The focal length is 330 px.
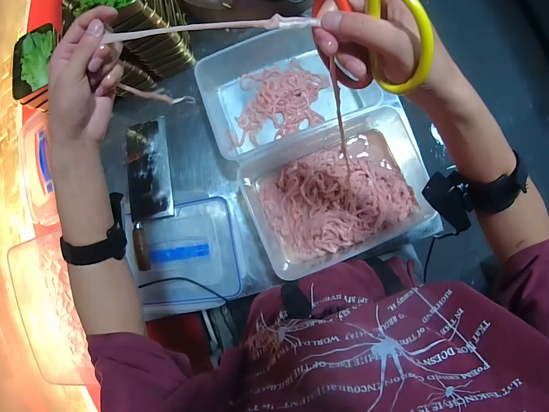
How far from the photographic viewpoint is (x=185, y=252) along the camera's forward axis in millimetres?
674

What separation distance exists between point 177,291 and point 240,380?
0.368 meters

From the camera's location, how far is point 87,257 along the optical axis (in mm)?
297

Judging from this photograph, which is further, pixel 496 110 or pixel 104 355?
pixel 496 110

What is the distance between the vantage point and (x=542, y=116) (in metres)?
1.168

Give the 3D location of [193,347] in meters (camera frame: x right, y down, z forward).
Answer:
(-0.285, 0.487, 1.042)

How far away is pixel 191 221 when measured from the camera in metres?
0.684

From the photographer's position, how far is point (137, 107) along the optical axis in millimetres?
726

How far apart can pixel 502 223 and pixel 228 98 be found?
58.1 centimetres

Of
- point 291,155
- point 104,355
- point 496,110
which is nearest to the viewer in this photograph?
point 104,355

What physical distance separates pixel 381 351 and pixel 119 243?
0.288m

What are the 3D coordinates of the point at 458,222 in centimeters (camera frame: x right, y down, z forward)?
(19.4, 1.8, 31.0)

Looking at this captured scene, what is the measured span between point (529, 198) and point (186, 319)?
103.1 cm

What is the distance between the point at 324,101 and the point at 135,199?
46.1 centimetres

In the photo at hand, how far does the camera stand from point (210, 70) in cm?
69.1

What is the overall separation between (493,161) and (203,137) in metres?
0.566

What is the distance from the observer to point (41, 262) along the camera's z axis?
27.30 inches

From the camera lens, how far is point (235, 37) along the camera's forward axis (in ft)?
2.285

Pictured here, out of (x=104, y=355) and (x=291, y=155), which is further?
(x=291, y=155)

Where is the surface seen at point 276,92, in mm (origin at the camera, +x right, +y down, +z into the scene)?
(4, -234, 653)

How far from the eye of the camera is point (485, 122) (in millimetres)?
222

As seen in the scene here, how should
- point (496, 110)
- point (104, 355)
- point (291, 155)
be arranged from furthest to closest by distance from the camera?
point (496, 110), point (291, 155), point (104, 355)
